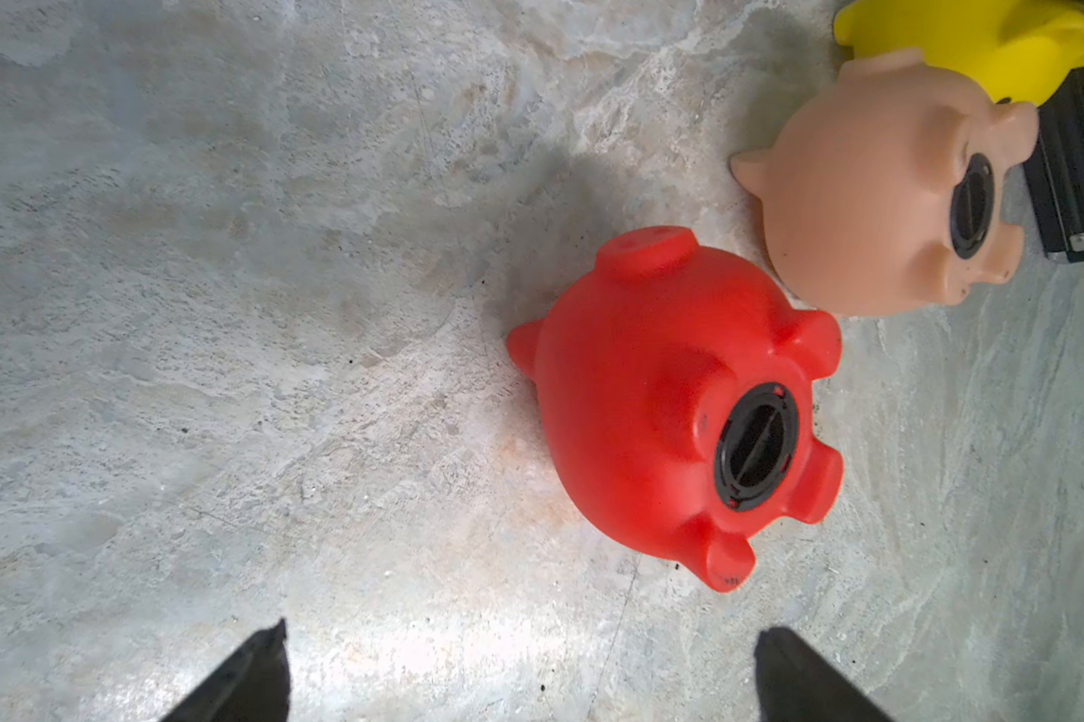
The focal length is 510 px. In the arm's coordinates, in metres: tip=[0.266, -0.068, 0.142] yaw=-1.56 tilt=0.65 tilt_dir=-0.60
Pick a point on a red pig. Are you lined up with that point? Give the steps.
Red pig: pixel (637, 398)
Going straight down, the gripper lands at: (394, 498)
Offset right in the picture ≈ 0.059 m
Offset up in the picture ≈ 0.041 m
Picture right, in the arm's axes = (cos(yaw), sin(yaw)) = (cos(-1.56), sin(-1.56)) = (0.011, -1.000)
Picture up, in the arm's axes = (-sin(yaw), cos(yaw)) = (1.000, 0.011)
Move = offset right × picture right + offset up × picture up = 0.059 × (0.011, -1.000) + 0.041 × (1.000, 0.011) = (0.042, -0.059) m
New position = tip + move = (0.266, -0.068) + (0.042, -0.059) = (0.308, -0.127) m
Distance to move = √(0.042² + (-0.059)²) = 0.072 m
Lined up (within 0.02 m)? 0.072 ≥ 0.02, so no
